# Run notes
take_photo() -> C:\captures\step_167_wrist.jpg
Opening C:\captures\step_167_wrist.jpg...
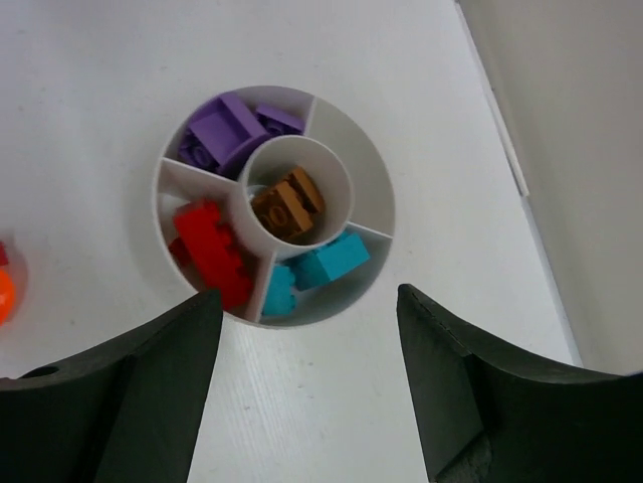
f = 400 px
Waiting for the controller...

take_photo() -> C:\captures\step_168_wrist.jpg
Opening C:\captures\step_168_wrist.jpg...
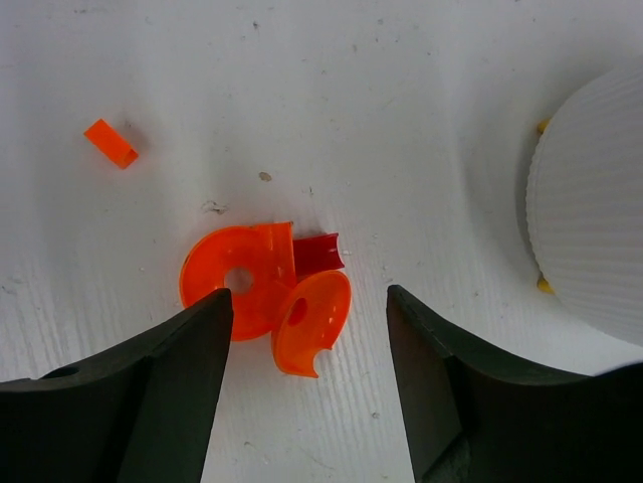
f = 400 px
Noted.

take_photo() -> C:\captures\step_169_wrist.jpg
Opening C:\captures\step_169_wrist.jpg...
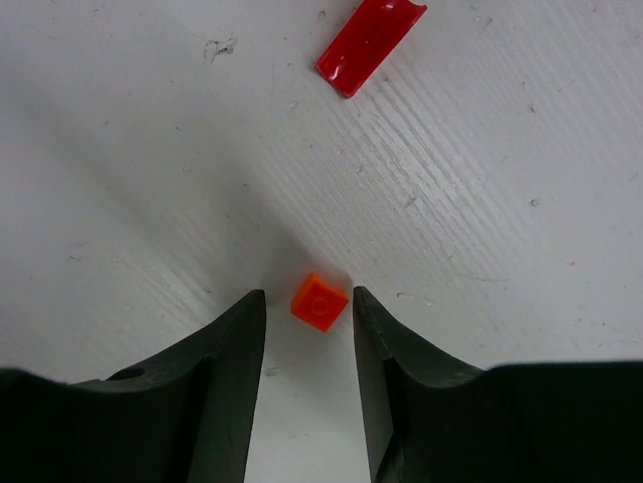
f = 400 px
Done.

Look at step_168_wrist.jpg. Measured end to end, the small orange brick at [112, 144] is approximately 2 cm.
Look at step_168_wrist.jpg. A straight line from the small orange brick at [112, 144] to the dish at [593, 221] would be 19 cm long.
